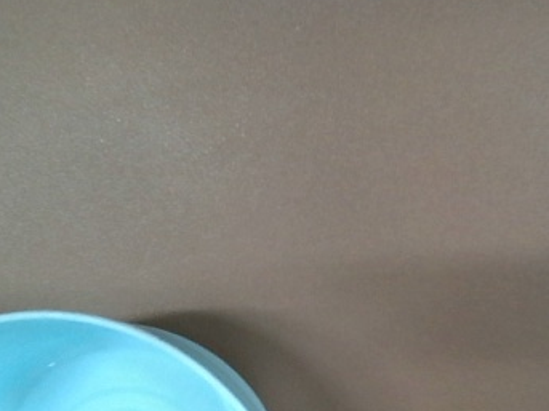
Prompt: Less than 41 centimetres from the camera: is that where the point at x=440, y=271 is? Reply YES or NO.
Response: YES

Prompt: What distance separates the point at x=544, y=335 from the point at x=157, y=383? [cm] Round it. Reply in plain English.
Response: roughly 12 centimetres

Prompt: What's the distance between the point at x=548, y=85 and the point at x=524, y=258? [cm] Round it. Reply in plain English.
Response: Just about 5 centimetres.

Prompt: Need depth of the point at x=220, y=309 from the camera. [cm] Round it. Reply in plain English.
Response: Close to 19 centimetres.

Prompt: What distance is the point at x=548, y=85 from the camera at? [cm] Round it. Reply in plain English.
Response: Roughly 17 centimetres.

